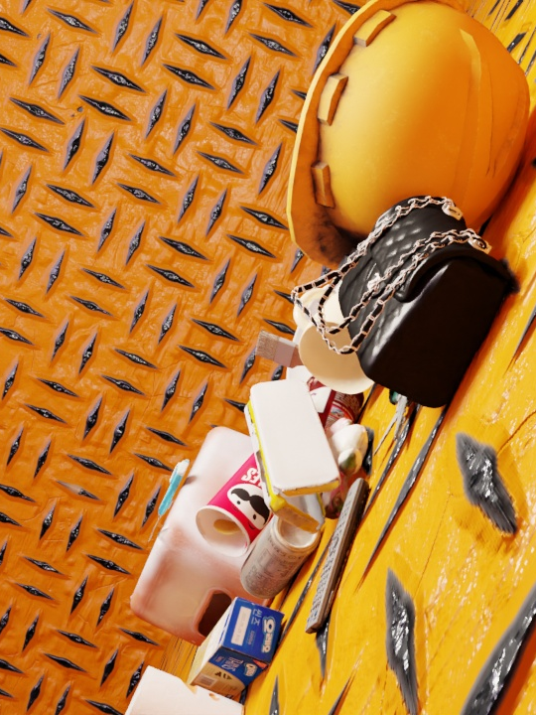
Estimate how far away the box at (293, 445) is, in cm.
89.0
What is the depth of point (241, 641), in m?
0.939
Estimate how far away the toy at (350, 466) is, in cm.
88.9
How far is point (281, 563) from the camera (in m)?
0.941
